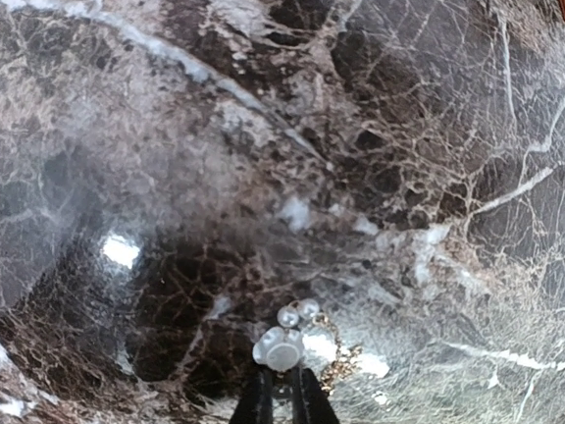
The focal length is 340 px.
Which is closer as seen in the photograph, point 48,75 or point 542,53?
point 48,75

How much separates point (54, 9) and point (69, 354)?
0.098 meters

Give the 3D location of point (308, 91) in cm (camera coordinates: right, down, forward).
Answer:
(0.6, -2.9, 7.8)

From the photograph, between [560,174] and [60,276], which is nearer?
[60,276]

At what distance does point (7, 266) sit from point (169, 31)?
0.079 meters

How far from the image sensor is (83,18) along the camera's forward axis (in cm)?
6.4

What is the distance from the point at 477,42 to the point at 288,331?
10.3 centimetres

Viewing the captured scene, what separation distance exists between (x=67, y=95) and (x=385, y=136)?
8.2 centimetres

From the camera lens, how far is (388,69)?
0.080 meters

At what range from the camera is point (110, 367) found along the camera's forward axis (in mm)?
85

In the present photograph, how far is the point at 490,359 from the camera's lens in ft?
0.374

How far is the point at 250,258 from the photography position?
0.085m

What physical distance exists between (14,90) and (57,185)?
2.9 centimetres

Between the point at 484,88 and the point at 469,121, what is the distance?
1.3cm

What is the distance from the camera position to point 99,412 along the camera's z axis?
0.089 m

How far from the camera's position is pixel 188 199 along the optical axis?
79 millimetres

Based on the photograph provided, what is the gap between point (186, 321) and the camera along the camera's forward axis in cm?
8.6

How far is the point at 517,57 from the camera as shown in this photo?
8.6cm

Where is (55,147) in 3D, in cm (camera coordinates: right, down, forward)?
(-5.7, -1.6, 7.0)

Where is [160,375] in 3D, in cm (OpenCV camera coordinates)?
(-3.6, 4.9, 8.8)
